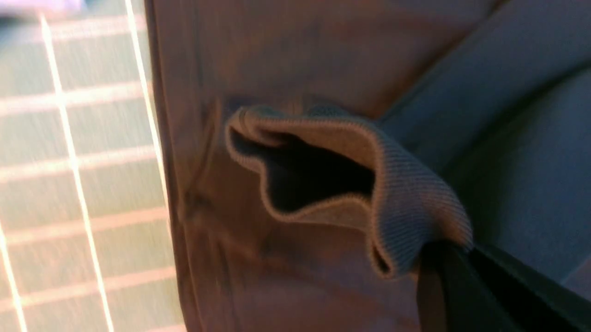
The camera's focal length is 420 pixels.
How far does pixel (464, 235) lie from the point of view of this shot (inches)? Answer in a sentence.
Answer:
The camera sees pixel (464, 235) at a depth of 4.2 in.
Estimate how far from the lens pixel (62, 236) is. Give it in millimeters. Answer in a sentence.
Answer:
Pixel (62, 236) sits 244 mm from the camera.
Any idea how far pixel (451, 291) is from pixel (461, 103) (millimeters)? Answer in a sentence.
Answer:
A string stretched from pixel (451, 291) to pixel (461, 103) would measure 202 mm.
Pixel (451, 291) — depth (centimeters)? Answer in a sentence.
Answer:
The range from the camera to pixel (451, 291) is 9.4 cm.
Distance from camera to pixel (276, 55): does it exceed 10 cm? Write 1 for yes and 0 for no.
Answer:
1
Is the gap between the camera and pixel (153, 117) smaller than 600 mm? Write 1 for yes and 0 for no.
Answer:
1
